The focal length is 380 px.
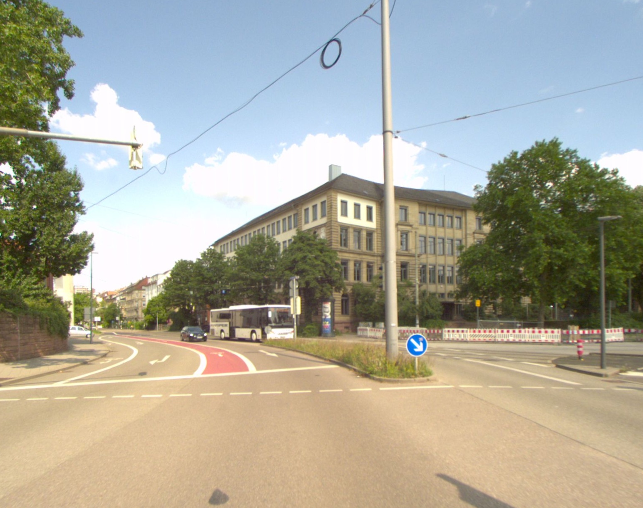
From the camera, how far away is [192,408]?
742 cm

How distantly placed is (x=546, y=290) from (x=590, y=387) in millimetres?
34506

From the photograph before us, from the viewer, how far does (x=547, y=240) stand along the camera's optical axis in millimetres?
44502

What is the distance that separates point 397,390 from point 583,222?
127ft

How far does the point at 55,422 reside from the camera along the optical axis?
6.49 m

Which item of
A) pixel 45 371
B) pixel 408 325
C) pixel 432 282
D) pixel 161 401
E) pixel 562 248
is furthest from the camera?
pixel 432 282

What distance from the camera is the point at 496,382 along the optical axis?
425 inches

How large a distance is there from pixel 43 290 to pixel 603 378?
3366cm

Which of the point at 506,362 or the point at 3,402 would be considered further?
the point at 506,362

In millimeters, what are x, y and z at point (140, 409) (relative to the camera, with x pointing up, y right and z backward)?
(-3267, -3861, -7430)

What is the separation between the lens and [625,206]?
132ft

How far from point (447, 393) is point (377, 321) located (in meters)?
40.5

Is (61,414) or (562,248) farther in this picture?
(562,248)

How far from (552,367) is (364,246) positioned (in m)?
41.3

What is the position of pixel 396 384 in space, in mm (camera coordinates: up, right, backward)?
(-3353, 1902, -9563)

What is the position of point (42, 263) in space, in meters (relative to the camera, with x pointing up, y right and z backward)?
(-0.74, -22.61, -29.84)

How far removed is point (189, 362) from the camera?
1720 centimetres

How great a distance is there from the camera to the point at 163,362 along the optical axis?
1751 cm

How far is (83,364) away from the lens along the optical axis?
661 inches

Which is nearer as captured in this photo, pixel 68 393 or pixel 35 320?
pixel 68 393

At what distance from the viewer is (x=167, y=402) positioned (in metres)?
8.09

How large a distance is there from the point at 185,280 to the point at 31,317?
6091 centimetres

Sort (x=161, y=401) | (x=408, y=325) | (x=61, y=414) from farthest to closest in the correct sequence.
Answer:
(x=408, y=325) → (x=161, y=401) → (x=61, y=414)
